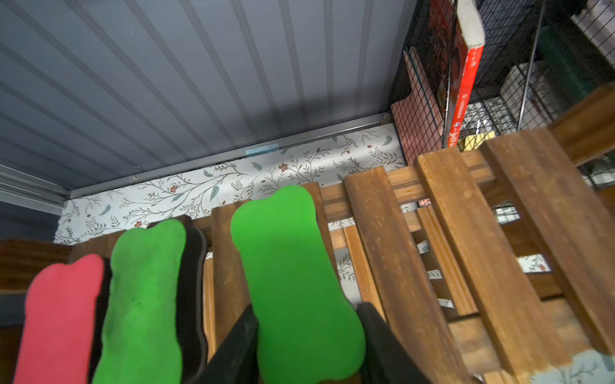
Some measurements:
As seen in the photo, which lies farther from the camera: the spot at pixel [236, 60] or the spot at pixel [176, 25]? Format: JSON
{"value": "spot at pixel [236, 60]"}
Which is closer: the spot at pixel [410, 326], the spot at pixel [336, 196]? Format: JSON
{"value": "spot at pixel [410, 326]"}
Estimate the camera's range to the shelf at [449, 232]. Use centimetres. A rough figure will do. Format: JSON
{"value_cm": 11}
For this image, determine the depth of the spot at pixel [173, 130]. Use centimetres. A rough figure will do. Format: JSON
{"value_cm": 42}
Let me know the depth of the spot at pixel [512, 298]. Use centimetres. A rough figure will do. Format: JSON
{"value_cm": 10}
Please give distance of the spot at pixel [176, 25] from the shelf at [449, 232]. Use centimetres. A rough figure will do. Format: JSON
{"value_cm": 36}
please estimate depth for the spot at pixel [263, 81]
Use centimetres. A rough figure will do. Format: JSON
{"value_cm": 36}
